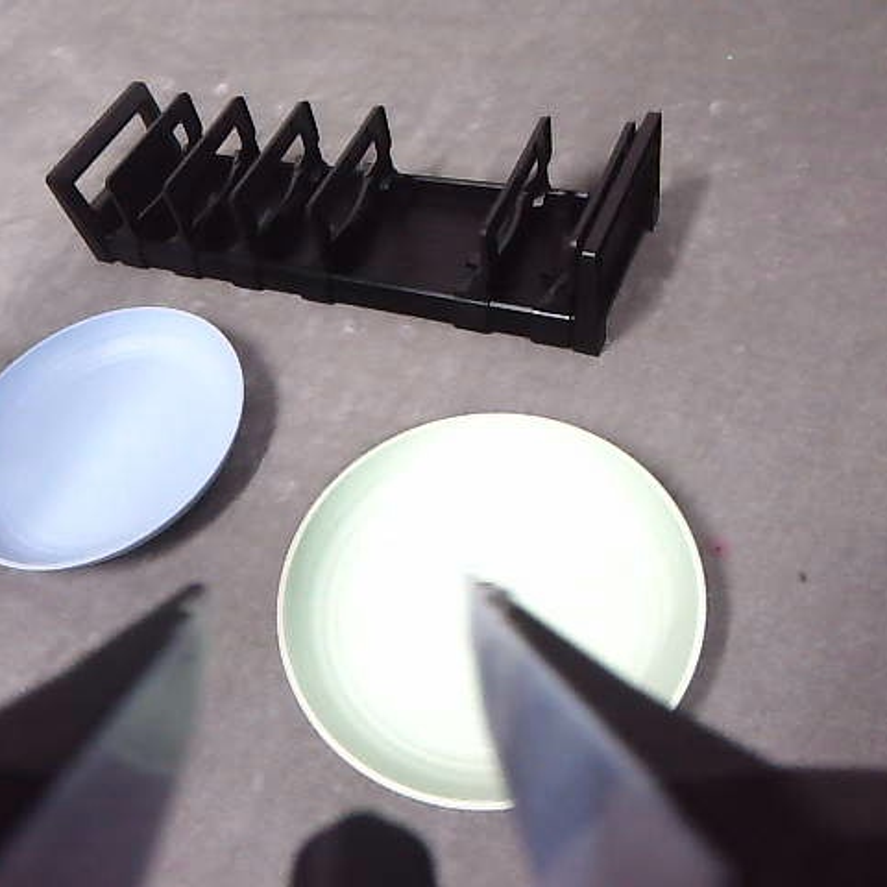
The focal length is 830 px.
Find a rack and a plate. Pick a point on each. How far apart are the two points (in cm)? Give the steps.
Rack: pixel (525, 257), depth ≈ 53.6 cm
Plate: pixel (525, 503), depth ≈ 44.3 cm
Gap in the image plane ≈ 15.2 cm
Depth gap = 53.6 − 44.3 = 9.3 cm
Total distance = √(gap in the image plane² + depth gap²) = √(15.2² + 9.3²) = 17.8 cm
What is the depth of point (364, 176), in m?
0.58
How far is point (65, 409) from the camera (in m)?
0.57
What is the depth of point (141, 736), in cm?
9.6
